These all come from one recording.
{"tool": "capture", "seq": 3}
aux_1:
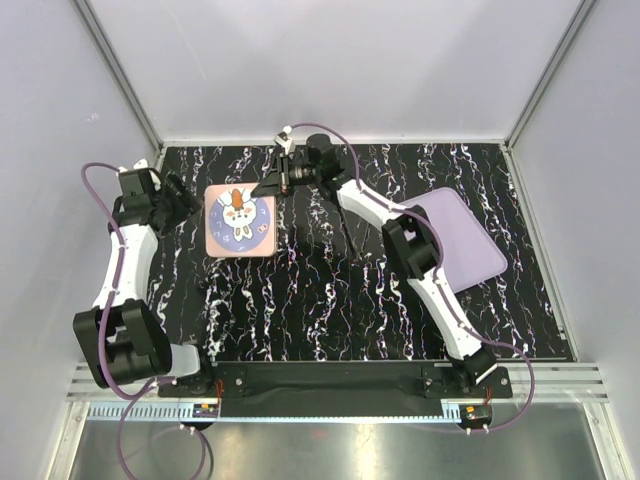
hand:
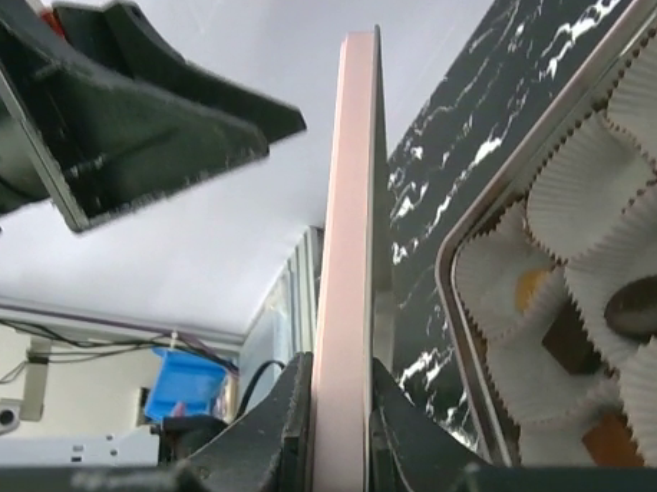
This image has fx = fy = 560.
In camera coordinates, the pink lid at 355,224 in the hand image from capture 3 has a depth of 5 inches.
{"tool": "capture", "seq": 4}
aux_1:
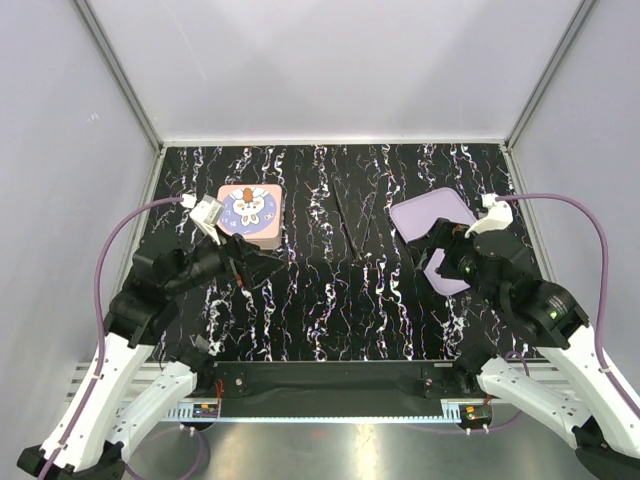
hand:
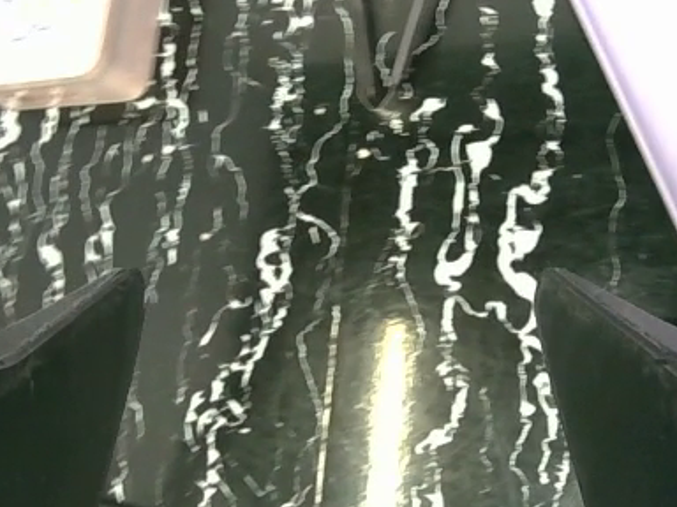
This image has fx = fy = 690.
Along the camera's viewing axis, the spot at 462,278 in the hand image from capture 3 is 13 inches out.
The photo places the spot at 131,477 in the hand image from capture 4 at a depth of 20 inches.
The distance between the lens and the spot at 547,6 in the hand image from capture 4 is 17 inches.
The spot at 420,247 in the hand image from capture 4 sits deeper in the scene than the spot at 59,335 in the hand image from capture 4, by 13 inches.
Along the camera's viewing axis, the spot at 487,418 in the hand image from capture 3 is 11 inches out.
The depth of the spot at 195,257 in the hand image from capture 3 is 30 inches.
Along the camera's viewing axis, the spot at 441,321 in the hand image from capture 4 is 17 inches out.
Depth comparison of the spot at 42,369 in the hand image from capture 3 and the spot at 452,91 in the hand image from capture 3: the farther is the spot at 42,369 in the hand image from capture 3.
